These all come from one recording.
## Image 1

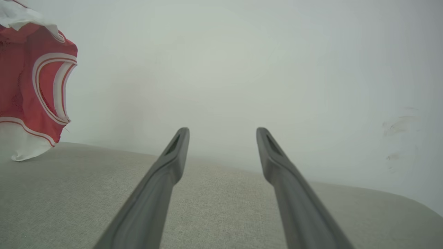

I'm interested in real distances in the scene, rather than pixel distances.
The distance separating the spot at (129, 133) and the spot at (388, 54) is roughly 866 mm.
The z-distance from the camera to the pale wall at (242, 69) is 505 mm.
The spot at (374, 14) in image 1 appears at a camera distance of 393 mm.
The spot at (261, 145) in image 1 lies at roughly 94 mm from the camera.
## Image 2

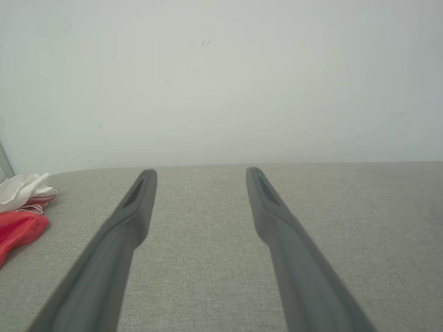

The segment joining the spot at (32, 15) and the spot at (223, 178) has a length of 617 mm.
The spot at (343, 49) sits 561 mm from the camera.
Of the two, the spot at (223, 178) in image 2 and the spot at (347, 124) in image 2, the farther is the spot at (347, 124) in image 2.
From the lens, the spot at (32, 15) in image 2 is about 500 mm away.
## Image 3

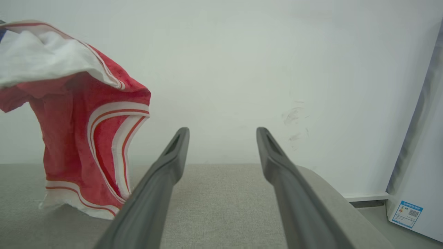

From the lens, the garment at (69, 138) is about 257 mm away.
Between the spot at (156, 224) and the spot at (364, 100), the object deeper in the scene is the spot at (364, 100).
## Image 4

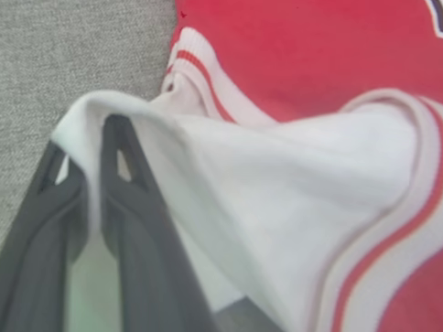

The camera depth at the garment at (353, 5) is 175 mm.
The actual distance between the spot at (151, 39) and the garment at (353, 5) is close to 79 mm.
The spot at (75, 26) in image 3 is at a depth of 529 mm.
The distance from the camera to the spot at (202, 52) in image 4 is 142 mm.
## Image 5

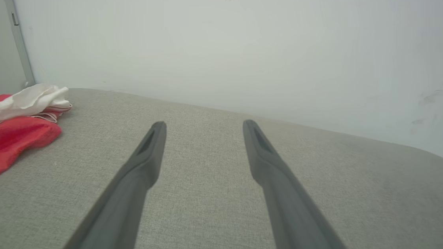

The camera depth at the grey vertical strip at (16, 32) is 546 mm.
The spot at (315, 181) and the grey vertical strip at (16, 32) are 931 mm apart.
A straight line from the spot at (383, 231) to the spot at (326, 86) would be 466 mm long.
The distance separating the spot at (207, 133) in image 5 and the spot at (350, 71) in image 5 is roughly 521 mm.
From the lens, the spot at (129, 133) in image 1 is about 673 mm away.
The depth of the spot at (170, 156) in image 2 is 680 mm.
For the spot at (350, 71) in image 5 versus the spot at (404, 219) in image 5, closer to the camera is the spot at (404, 219) in image 5.
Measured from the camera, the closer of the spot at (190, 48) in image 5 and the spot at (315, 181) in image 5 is the spot at (315, 181) in image 5.
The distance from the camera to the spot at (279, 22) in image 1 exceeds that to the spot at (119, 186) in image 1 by 125 mm.
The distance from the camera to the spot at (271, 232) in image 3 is 283 mm.
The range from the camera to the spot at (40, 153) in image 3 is 637 mm.
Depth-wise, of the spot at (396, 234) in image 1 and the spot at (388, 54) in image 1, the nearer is the spot at (396, 234) in image 1.
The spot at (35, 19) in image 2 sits 504 mm from the camera.
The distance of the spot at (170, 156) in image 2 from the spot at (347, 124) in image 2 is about 525 mm.
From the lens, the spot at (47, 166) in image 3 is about 260 mm away.
